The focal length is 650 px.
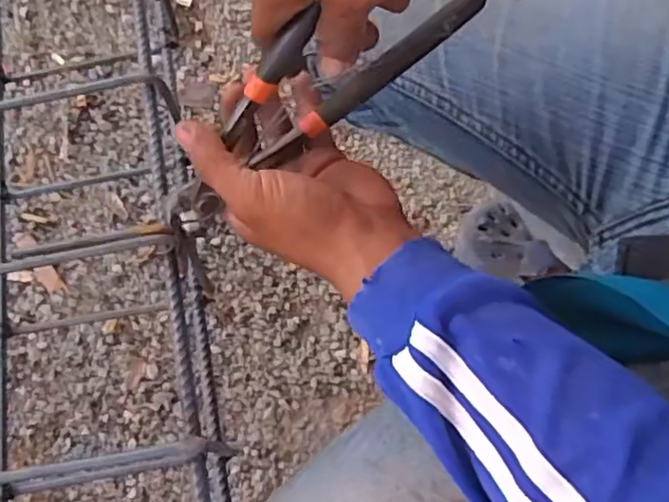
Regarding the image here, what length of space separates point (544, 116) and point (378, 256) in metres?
0.17

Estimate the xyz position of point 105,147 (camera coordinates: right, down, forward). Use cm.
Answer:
(-27.1, -12.3, 73.6)

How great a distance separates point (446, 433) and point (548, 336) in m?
0.06

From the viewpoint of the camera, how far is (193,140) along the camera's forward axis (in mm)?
345

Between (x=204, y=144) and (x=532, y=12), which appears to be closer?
(x=204, y=144)

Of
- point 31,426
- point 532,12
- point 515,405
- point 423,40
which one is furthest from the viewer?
point 31,426

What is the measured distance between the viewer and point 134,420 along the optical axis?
62.5 centimetres

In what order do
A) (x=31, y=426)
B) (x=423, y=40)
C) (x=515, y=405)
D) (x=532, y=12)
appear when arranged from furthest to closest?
(x=31, y=426)
(x=532, y=12)
(x=423, y=40)
(x=515, y=405)

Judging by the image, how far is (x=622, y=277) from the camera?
1.209ft

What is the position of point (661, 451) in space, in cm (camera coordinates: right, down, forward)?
(12.8, 7.9, 27.5)

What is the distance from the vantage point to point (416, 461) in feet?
1.14

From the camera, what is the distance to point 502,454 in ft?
0.95

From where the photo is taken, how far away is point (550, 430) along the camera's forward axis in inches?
11.02

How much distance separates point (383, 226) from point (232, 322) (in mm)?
366

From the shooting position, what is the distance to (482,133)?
1.500 ft

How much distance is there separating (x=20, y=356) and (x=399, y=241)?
1.595 feet

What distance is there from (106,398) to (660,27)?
556 mm

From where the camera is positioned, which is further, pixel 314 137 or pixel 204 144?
pixel 314 137

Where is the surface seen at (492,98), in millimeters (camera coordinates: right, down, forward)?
(103, -101, 445)

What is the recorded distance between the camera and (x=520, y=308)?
31.9 cm

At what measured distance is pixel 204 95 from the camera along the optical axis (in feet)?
2.51
